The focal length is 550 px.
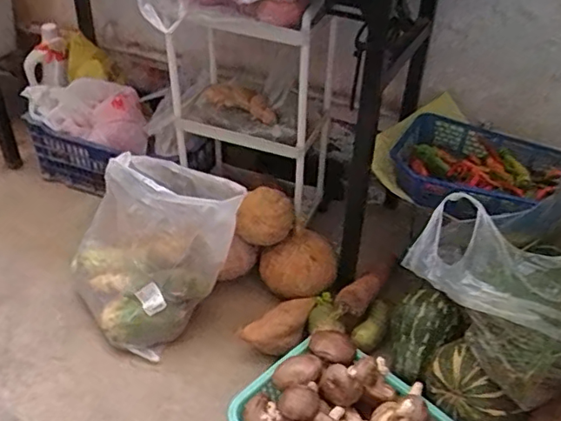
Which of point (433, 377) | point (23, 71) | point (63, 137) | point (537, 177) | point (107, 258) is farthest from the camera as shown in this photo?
point (23, 71)

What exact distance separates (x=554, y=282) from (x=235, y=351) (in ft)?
1.895

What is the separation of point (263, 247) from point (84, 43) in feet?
2.337

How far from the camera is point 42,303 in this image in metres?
1.107

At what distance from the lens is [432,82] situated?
116.2 cm

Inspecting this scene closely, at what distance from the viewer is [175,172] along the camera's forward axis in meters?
1.038

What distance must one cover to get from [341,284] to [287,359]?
0.250 meters

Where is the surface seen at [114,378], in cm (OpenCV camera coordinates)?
(-29.1, 29.6, 98.7)

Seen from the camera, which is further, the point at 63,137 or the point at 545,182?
the point at 63,137

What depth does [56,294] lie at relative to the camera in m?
1.118

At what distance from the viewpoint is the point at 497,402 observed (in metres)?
0.796

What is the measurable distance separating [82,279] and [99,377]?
0.190 m

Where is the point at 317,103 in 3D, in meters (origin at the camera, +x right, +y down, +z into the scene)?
(0.083, -0.234, 1.210)

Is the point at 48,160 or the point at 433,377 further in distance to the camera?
the point at 48,160

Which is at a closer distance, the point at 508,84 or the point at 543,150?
the point at 543,150

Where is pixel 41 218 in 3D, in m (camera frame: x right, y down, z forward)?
(-0.541, 0.019, 1.282)

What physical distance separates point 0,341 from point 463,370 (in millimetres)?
820

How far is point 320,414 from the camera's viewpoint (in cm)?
81.0

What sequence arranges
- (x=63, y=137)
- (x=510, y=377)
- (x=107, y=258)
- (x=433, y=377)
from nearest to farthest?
(x=510, y=377), (x=433, y=377), (x=107, y=258), (x=63, y=137)

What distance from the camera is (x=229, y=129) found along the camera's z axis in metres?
1.097

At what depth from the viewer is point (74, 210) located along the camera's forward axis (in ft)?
4.251

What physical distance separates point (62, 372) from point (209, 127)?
1.728 ft

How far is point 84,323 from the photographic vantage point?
1066mm
